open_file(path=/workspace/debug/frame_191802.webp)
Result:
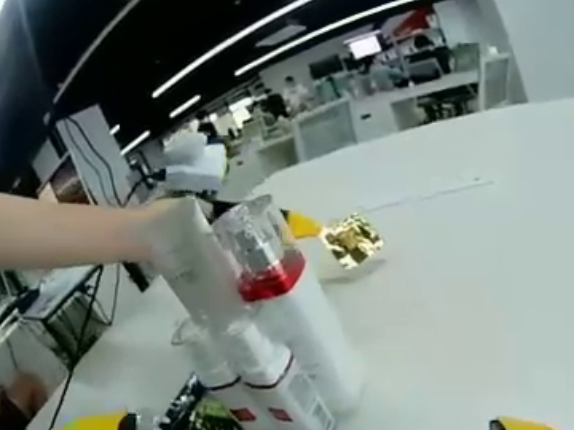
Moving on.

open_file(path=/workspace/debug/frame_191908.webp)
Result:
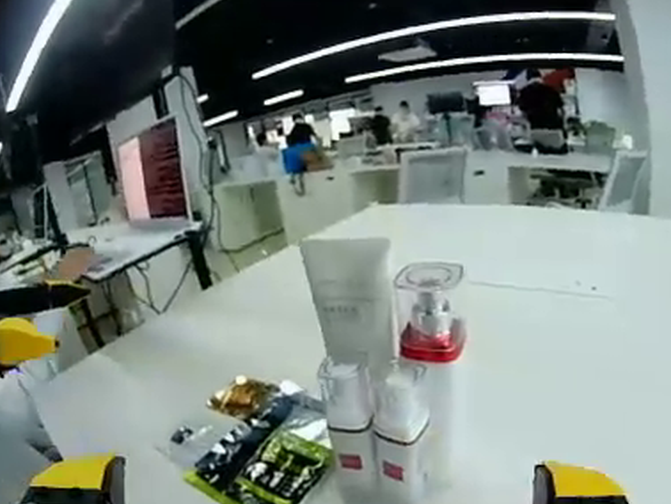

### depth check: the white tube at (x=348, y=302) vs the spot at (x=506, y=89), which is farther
The spot at (x=506, y=89).

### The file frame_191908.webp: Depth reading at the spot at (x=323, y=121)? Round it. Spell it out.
Five hundred forty-seven centimetres.

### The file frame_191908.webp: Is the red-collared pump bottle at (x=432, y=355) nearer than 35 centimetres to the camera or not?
Yes.

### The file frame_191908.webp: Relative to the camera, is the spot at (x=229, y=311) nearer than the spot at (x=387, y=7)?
Yes.

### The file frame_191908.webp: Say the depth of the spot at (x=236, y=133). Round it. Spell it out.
Five hundred twenty-seven centimetres.

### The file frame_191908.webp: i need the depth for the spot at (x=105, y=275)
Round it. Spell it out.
Sixty centimetres.

